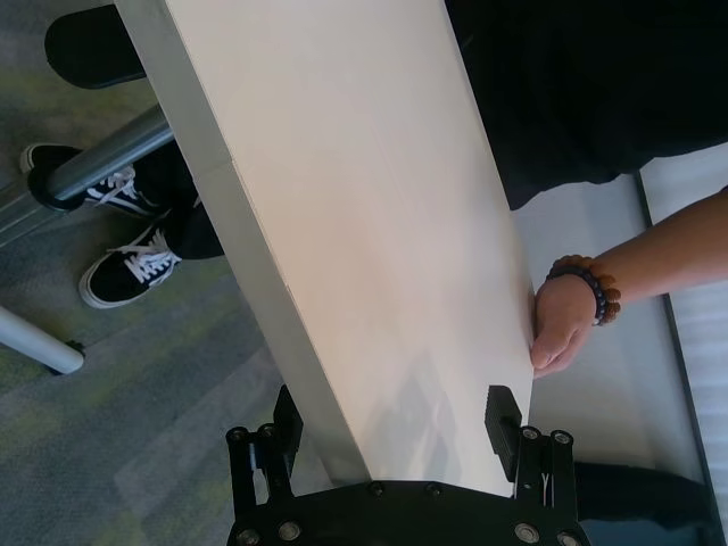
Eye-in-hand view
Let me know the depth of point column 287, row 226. 14.1 cm
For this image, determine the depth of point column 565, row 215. 126.9 cm
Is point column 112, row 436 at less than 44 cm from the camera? no
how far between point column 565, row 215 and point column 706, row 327 51.8 cm
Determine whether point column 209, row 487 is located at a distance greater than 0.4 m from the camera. yes
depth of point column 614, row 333 136.4 cm
